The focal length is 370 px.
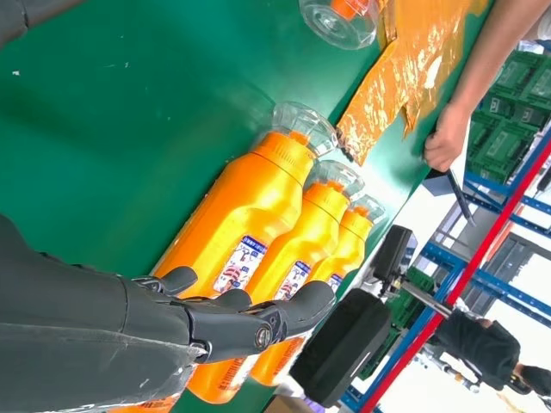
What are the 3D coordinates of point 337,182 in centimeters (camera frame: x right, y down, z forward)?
(6.9, -2.7, 42.6)

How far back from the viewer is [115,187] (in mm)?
251

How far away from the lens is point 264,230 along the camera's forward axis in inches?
11.93

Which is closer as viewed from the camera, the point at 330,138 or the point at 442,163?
the point at 330,138

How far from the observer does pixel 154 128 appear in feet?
0.831

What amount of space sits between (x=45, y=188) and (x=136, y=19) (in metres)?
0.115

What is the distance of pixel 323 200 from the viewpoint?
411mm

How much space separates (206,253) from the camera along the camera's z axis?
284 millimetres

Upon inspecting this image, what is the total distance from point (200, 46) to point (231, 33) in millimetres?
29

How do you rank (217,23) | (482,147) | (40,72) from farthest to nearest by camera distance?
(482,147) → (217,23) → (40,72)

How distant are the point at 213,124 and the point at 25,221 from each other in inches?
5.99

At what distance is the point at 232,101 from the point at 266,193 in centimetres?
7.9

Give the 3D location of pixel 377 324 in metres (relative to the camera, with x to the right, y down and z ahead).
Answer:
(0.218, 0.256, 0.818)

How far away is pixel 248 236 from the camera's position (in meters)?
0.297

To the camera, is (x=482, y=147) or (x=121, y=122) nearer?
(x=121, y=122)

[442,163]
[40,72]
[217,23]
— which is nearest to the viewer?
[40,72]

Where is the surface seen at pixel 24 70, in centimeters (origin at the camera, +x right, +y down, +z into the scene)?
(-12.7, -6.9, 17.5)

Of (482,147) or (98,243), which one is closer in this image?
(98,243)

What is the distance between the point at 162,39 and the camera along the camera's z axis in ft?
0.739

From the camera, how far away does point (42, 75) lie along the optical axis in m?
0.183

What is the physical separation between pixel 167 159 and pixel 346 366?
666 millimetres

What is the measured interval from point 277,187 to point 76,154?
0.491 feet

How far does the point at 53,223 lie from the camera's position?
22.8cm
